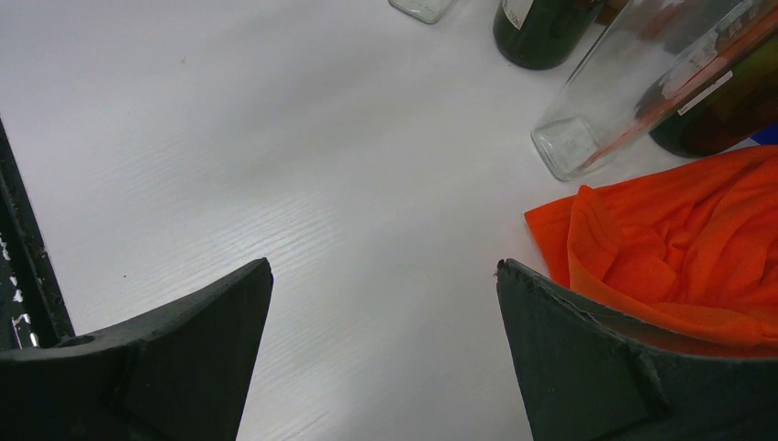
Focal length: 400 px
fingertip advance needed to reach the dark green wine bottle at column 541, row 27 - 21.8cm.
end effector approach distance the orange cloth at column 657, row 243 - 7.8cm.
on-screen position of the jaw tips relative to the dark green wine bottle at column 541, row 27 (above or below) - Below.
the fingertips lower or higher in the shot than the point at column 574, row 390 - Higher.
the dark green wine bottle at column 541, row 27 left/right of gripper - Right.
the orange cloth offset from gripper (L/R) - 18.8cm right.
